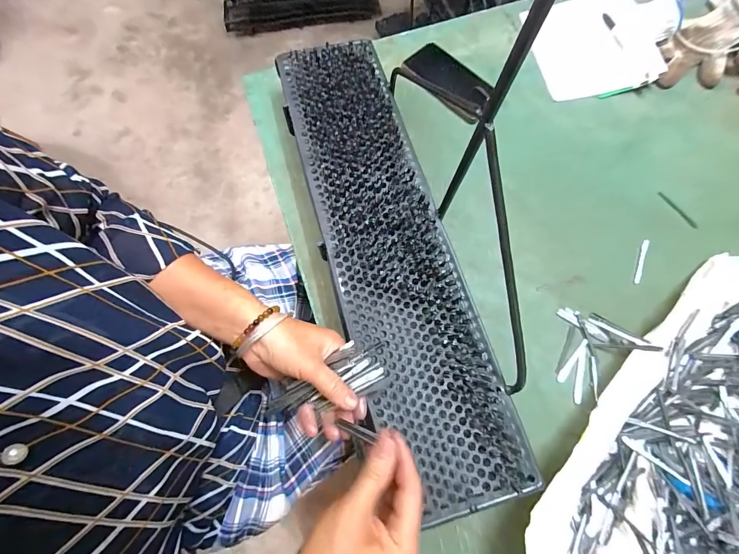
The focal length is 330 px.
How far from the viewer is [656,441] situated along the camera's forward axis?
0.377m

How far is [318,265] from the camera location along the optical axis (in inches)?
17.72

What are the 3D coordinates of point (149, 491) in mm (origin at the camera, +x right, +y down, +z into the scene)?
(-161, 156, 239)

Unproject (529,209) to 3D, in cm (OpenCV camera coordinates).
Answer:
(23.7, -10.0, 49.0)

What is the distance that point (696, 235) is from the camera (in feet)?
1.528

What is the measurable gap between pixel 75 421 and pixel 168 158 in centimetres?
132.2

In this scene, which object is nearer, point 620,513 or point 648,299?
point 620,513

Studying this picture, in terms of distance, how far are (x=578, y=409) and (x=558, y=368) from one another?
0.050 metres

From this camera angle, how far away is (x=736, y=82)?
21.87 inches

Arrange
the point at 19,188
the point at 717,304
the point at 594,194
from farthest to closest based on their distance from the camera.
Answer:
the point at 594,194 > the point at 717,304 > the point at 19,188

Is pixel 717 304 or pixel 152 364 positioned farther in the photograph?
pixel 717 304

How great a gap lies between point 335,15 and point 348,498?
5.628 feet

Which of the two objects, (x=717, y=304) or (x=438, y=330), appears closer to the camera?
(x=438, y=330)

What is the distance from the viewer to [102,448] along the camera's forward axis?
9.86 inches

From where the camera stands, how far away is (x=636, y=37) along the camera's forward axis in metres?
0.563

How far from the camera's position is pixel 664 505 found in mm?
354

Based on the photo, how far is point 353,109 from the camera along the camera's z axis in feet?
1.411

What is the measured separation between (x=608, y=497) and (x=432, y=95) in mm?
593

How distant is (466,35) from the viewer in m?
0.571

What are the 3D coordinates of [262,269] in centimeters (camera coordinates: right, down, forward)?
(-16.2, -1.1, 49.8)

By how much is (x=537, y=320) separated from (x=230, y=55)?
5.296 feet

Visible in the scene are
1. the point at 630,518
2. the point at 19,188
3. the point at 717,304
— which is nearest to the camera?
the point at 19,188

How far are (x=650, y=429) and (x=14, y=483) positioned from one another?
55.1 cm
